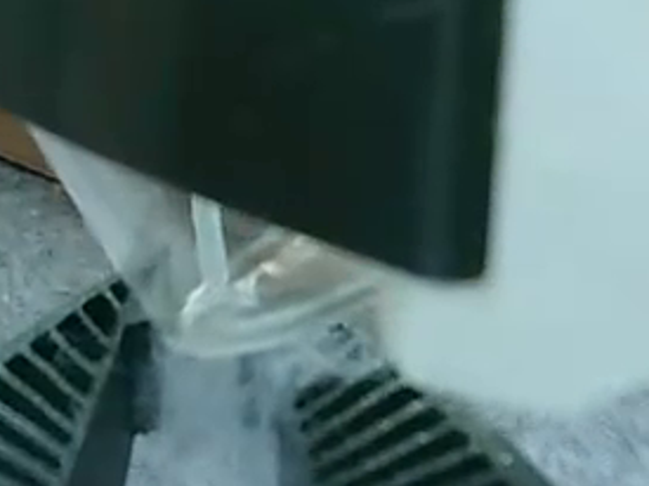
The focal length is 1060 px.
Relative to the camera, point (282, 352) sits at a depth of 4.5 in.
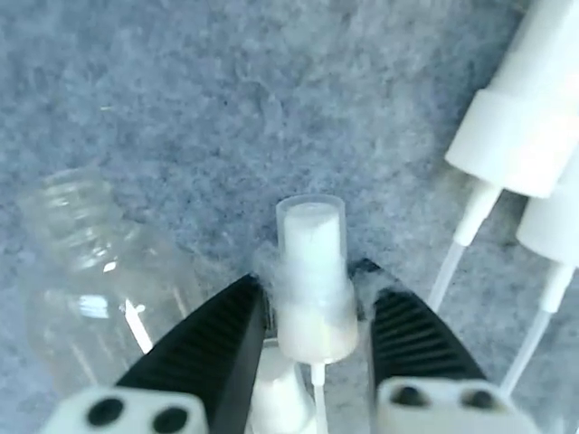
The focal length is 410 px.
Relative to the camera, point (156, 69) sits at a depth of 3.6 in.
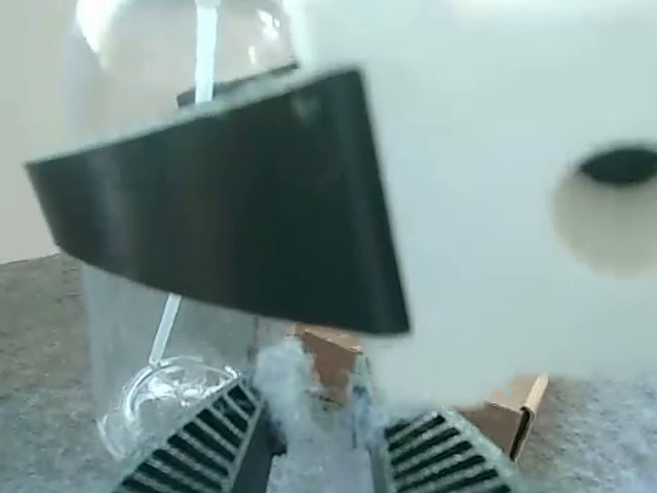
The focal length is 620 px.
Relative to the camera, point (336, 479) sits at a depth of 11.3 in.
